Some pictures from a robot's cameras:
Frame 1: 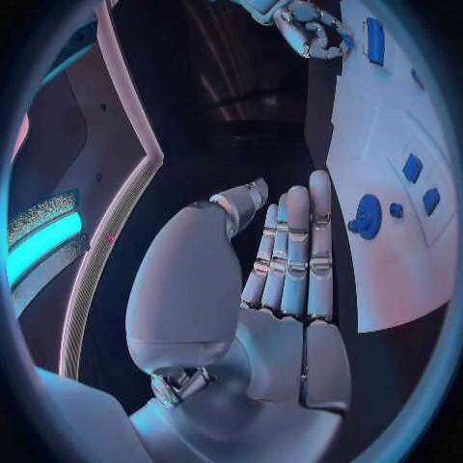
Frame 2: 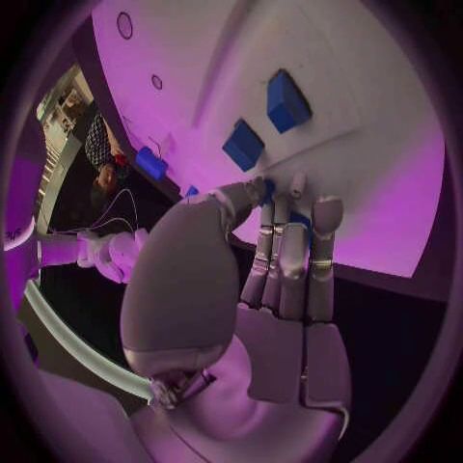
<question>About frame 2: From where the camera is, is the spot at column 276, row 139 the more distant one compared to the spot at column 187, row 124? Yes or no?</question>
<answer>No</answer>
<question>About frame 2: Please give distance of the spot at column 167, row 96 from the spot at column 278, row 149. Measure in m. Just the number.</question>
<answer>0.10</answer>
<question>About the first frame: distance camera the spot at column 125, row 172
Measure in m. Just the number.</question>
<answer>1.21</answer>
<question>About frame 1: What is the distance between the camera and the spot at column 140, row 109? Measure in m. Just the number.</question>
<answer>1.28</answer>
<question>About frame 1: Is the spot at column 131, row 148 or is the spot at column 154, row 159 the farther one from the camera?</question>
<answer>spot at column 154, row 159</answer>
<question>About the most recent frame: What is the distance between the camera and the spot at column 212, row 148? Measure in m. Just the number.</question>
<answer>0.12</answer>
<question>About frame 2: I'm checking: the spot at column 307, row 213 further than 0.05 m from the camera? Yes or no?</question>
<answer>Yes</answer>
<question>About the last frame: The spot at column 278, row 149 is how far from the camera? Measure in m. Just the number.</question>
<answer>0.08</answer>
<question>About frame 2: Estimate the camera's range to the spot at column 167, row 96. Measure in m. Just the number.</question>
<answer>0.08</answer>
